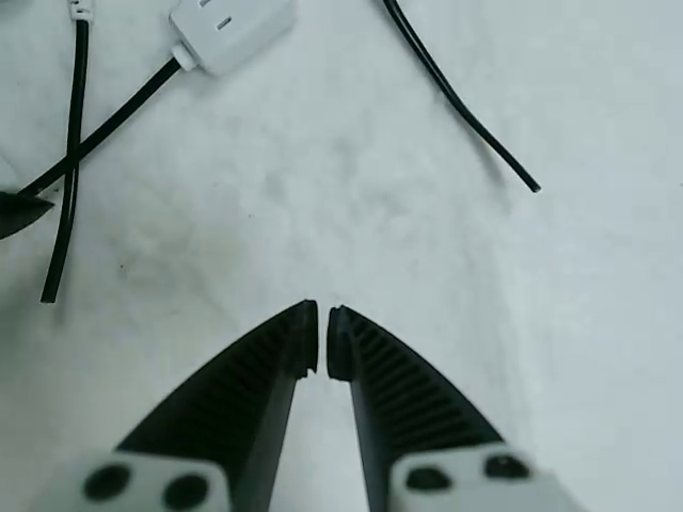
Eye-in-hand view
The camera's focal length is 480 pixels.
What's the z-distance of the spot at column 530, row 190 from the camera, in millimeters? 206mm
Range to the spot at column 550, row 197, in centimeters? 20.6cm
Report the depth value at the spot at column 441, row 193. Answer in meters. 0.210m
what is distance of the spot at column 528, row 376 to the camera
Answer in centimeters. 20.9cm
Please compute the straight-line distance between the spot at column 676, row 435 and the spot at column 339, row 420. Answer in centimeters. 14.3cm
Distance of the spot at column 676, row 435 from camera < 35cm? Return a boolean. True
